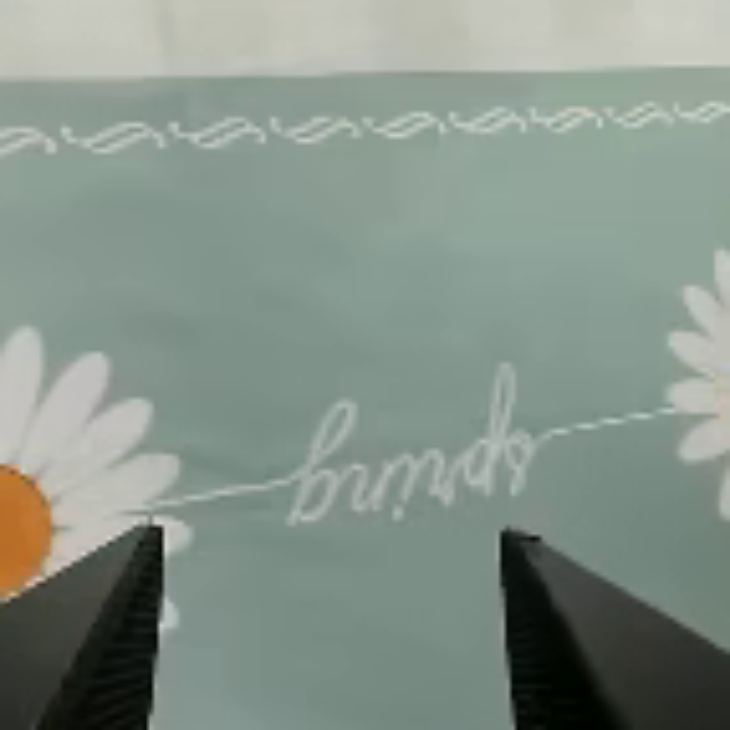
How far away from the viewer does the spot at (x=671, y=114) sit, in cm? 48.4 centimeters
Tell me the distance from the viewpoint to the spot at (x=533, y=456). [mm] 432 millimeters
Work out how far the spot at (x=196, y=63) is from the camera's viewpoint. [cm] 39.4 centimeters
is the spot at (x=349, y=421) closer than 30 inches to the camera yes
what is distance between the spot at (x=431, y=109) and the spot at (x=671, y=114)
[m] 0.110 meters
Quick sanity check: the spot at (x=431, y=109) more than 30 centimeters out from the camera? yes
